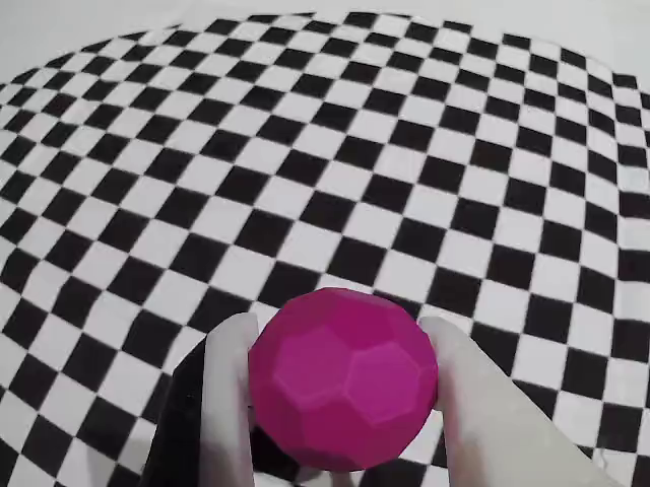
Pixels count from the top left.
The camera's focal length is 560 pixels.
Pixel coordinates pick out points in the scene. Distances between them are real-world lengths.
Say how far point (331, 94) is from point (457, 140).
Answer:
71 mm
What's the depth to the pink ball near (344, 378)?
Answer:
92 mm
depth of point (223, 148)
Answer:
255 mm
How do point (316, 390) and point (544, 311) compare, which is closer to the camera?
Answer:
point (316, 390)
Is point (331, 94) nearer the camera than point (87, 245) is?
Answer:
no
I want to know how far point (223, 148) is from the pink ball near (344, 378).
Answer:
186 mm
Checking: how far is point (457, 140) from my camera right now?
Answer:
269 mm
